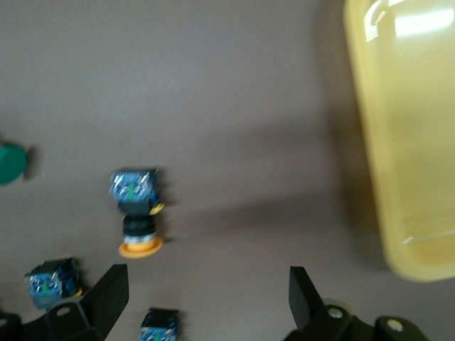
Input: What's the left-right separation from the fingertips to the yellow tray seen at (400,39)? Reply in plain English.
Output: From here, 150 mm right.
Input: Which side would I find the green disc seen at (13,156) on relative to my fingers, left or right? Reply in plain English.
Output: The green disc seen at (13,156)? left.
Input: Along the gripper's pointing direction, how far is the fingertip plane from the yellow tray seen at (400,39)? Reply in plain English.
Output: Around 74 mm to go.
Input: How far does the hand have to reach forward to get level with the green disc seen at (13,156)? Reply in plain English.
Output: Around 96 mm to go.
